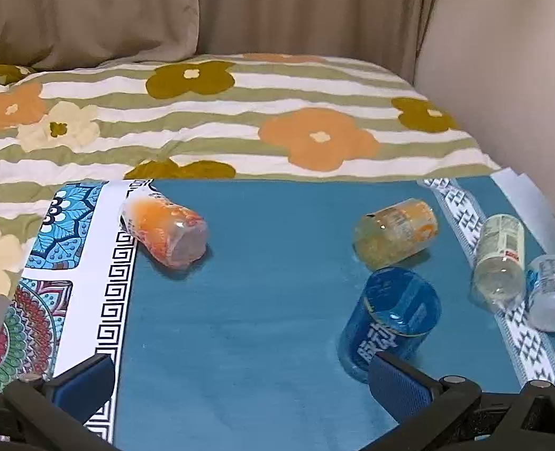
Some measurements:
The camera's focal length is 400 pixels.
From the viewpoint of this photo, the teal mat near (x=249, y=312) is 39 cm away.
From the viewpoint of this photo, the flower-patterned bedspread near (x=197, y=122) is 98 cm away.
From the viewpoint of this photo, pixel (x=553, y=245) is 44 cm away.
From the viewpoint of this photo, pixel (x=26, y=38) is 124 cm away.
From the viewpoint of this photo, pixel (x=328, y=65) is 126 cm away.
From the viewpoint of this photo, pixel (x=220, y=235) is 46 cm away.
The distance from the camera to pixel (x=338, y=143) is 92 cm.
